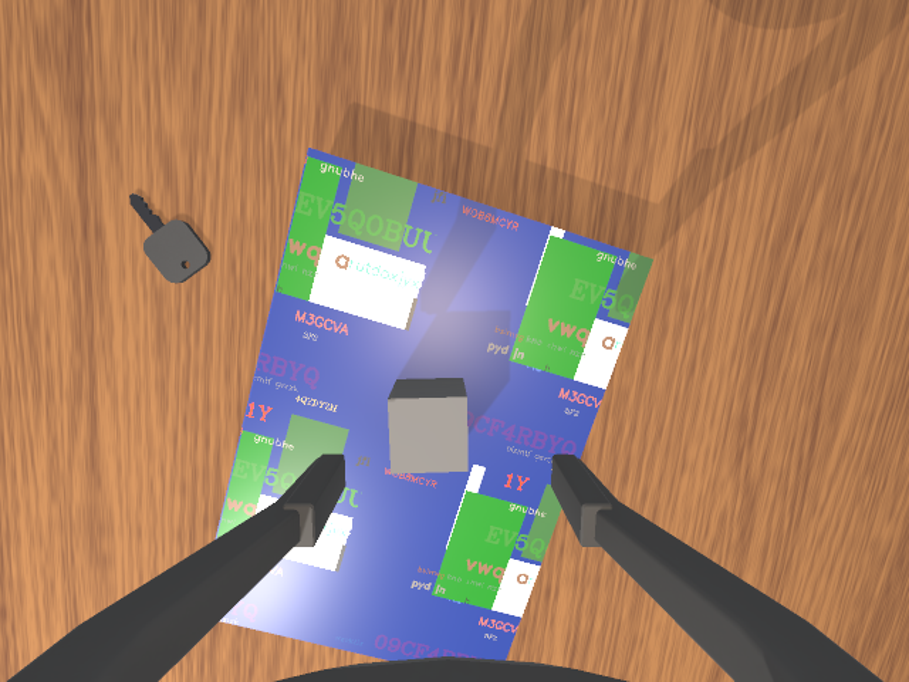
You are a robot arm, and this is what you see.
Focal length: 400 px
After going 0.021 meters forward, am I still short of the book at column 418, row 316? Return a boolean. True
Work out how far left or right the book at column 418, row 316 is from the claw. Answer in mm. About 13 millimeters to the left, I think.
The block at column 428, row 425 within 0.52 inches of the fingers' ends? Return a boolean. False
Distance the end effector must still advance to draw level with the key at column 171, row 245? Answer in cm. Approximately 7.1 centimeters.
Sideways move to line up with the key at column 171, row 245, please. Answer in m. My estimate is 0.132 meters to the left.
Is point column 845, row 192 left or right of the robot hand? Right, no doubt.
